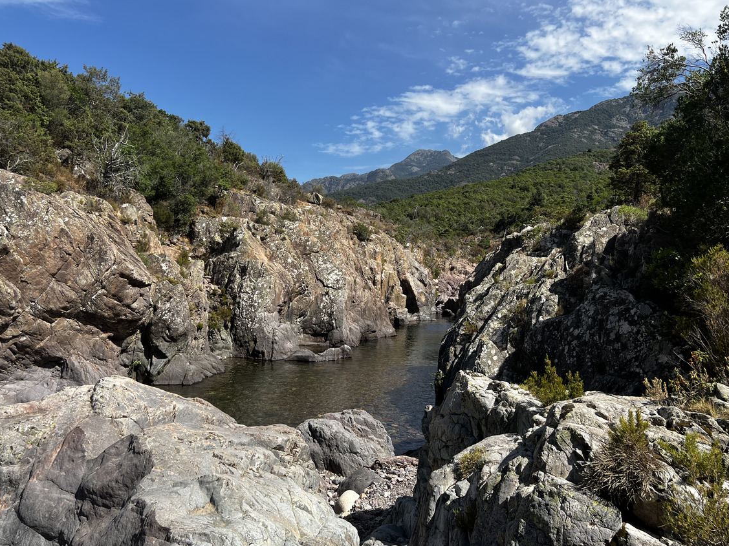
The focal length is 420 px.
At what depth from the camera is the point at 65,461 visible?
8.76 meters

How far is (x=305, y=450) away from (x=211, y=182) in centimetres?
3337

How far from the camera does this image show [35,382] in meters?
18.3

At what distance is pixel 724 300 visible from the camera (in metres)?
7.90

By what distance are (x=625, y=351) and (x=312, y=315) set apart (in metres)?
28.3

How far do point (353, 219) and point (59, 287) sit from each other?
133ft

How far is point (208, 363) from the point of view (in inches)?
1043

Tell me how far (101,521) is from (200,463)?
1.91m

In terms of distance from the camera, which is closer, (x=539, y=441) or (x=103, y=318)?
(x=539, y=441)

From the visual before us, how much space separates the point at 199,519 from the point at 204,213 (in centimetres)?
3542

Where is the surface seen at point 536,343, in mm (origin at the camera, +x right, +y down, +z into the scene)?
(5888, 2423, 14476)

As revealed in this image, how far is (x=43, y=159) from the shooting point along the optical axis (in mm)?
26655

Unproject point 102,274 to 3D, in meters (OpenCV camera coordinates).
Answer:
(-13.48, 0.07, 21.26)

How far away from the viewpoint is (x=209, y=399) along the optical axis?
21.4m

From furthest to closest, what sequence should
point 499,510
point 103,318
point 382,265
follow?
point 382,265, point 103,318, point 499,510

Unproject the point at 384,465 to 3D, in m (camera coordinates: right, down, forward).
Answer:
(0.70, 6.80, 14.68)

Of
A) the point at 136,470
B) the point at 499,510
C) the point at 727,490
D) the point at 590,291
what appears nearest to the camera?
the point at 727,490

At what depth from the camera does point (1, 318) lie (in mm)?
17525

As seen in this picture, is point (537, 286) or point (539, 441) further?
point (537, 286)

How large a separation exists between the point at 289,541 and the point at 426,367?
23972mm

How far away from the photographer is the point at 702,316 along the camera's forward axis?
27.4ft

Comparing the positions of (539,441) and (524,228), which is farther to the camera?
(524,228)

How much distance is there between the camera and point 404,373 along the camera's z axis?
2854 cm
